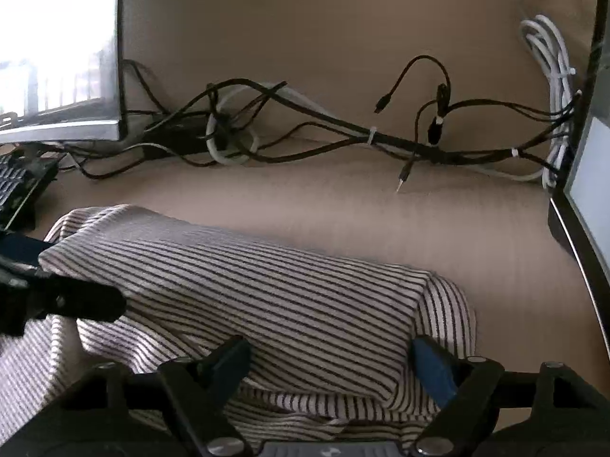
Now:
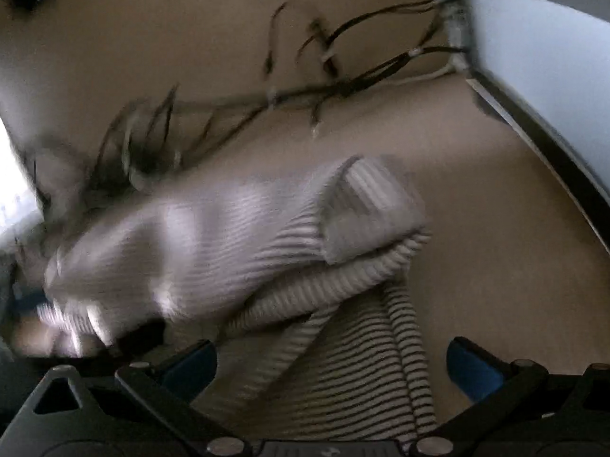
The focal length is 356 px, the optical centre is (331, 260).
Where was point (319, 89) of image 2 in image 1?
[415, 145]
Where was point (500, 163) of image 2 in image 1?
[550, 287]
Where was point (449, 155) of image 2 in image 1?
[510, 261]
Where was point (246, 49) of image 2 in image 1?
[369, 78]
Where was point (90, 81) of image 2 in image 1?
[208, 33]
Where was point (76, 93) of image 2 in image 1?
[190, 36]
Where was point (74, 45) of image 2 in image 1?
out of view
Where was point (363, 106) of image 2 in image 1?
[448, 180]
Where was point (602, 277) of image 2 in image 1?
hidden
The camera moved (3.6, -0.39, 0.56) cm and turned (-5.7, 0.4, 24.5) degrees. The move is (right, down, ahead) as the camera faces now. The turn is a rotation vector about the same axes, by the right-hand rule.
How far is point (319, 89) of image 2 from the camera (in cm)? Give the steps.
Match in image 1: (415, 145)
Lens distortion: too large to triangulate
Depth ≈ 34.0 cm
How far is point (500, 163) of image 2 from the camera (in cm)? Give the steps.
Match in image 1: (550, 287)
Lens distortion: too large to triangulate
Depth ≈ 24.2 cm
